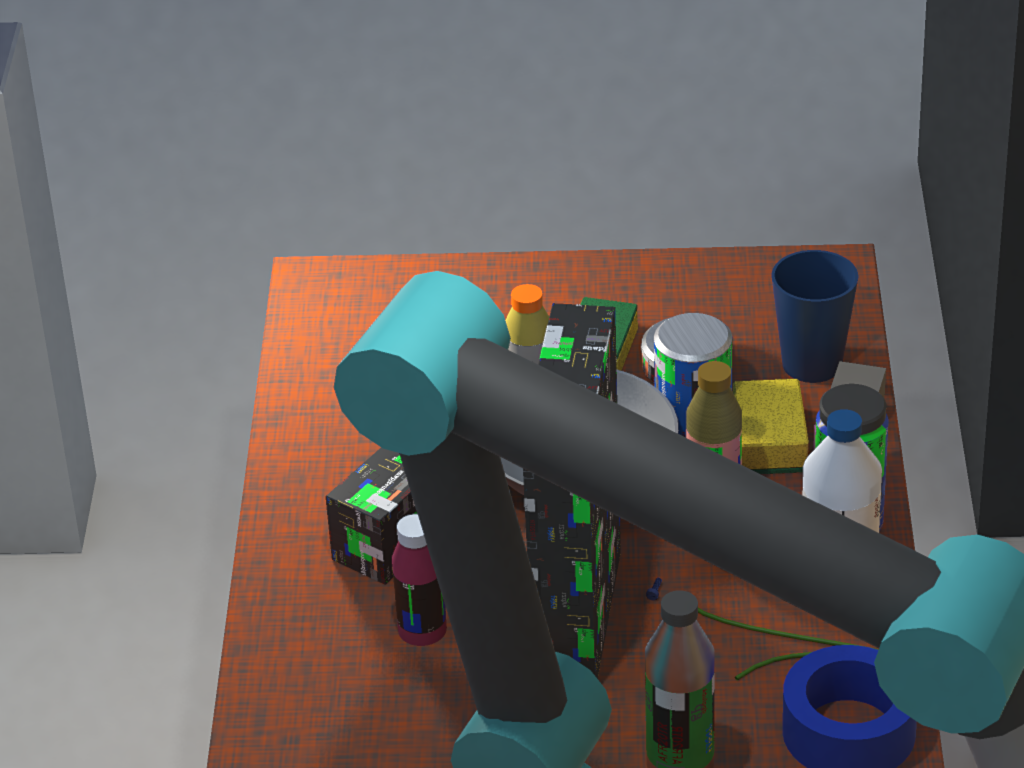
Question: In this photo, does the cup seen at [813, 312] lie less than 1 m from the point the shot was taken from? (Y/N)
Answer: N

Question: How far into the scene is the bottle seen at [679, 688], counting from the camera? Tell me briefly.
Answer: Maybe 2.45 m.

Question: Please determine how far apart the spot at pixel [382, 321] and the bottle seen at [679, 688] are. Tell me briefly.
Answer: approx 0.45 m

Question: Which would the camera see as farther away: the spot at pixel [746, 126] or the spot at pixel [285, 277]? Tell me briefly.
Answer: That would be the spot at pixel [746, 126].

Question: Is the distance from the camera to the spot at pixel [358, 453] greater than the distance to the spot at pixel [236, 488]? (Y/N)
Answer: N

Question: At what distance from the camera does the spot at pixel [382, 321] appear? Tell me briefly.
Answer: I'd estimate 2.20 m.

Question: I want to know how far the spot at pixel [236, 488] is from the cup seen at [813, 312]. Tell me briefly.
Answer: 1.29 m

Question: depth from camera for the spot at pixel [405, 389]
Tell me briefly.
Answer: That's 2.17 m.

